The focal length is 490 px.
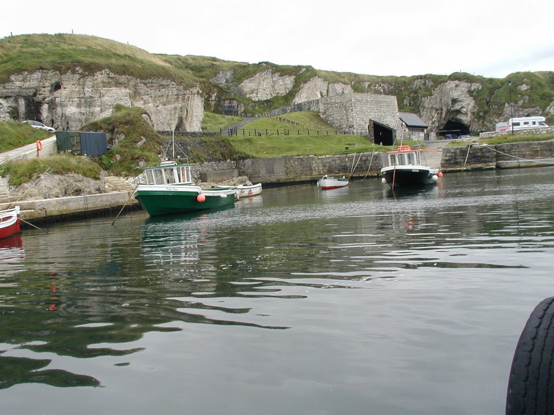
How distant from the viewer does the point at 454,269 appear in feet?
28.3

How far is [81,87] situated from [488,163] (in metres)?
40.6

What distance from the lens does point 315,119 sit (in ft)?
232

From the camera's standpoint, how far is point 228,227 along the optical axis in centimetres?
1886

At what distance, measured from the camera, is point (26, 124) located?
3881 cm

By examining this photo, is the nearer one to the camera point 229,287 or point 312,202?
point 229,287

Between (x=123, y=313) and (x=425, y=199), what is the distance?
2007 centimetres

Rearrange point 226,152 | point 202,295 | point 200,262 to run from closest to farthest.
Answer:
point 202,295
point 200,262
point 226,152

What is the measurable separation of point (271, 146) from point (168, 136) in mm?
13989

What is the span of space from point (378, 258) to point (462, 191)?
19.3 metres

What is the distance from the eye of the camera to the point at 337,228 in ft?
51.0

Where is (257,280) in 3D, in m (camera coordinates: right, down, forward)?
(-0.35, 1.30, 8.77)

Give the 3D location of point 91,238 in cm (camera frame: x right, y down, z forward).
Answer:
(-682, 113, 1816)

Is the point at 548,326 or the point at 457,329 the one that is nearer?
the point at 548,326

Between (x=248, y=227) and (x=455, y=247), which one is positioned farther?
(x=248, y=227)

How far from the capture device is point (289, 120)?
67.2m

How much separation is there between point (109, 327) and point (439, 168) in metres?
50.1

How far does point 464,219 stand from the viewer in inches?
618

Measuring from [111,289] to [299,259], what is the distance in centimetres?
391

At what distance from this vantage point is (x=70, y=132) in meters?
34.6

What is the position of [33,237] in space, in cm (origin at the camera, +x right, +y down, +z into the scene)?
(-985, 121, 1994)

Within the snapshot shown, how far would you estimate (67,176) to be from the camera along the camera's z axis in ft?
95.8

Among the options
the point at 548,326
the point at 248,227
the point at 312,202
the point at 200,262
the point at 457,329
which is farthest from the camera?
the point at 312,202
